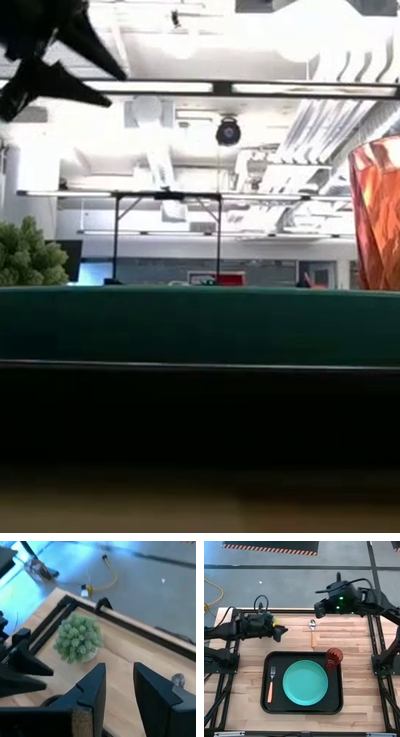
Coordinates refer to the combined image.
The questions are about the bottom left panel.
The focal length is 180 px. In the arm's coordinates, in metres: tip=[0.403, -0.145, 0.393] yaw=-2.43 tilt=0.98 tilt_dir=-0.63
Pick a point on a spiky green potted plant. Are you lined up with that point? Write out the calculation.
Spiky green potted plant: at (79, 639)
Where the gripper would land if it went straight down: (162, 733)
Offset right in the picture ≈ -0.173 m
Offset up in the picture ≈ 0.227 m
Picture right, in the arm's axes = (cos(yaw), sin(yaw)) = (cos(-2.43), sin(-2.43)) = (-0.757, -0.653)
Picture up, in the arm's axes = (-sin(yaw), cos(yaw)) = (0.653, -0.757)
Move = offset right × picture right + offset up × picture up = -0.173 × (-0.757, -0.653) + 0.227 × (0.653, -0.757) = (0.279, -0.059) m
Target = tip + move = (0.403, -0.145) + (0.279, -0.059) = (0.682, -0.204) m
Distance to move = √(0.279² + (-0.059)²) = 0.285 m
Lined up (within 0.02 m)? 0.285 ≥ 0.02, so no
